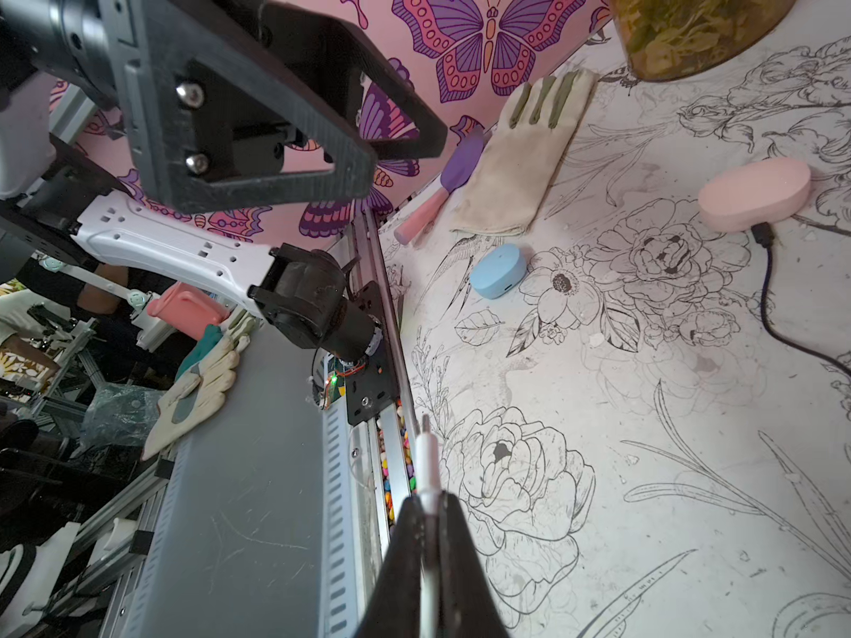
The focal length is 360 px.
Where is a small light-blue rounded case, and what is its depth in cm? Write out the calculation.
Location: (499, 271)
Opposite edges: (475, 290), (522, 253)
Apparent size = √((522 - 475)² + (290 - 253)²) = 60 px
Physical size ≈ 5.6 cm
Distance = focal length × physical size / apparent size = 360 × 5.6 / 60 = 33.6 cm
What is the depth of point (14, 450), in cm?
180.8
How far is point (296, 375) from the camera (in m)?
0.54
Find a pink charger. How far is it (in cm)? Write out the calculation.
Location: (762, 191)
Opposite edges: (747, 165), (763, 221)
Apparent size = √((763 - 747)² + (221 - 165)²) = 58 px
Physical size ≈ 4.2 cm
Distance = focal length × physical size / apparent size = 360 × 4.2 / 58 = 26.1 cm
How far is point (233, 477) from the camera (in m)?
0.51
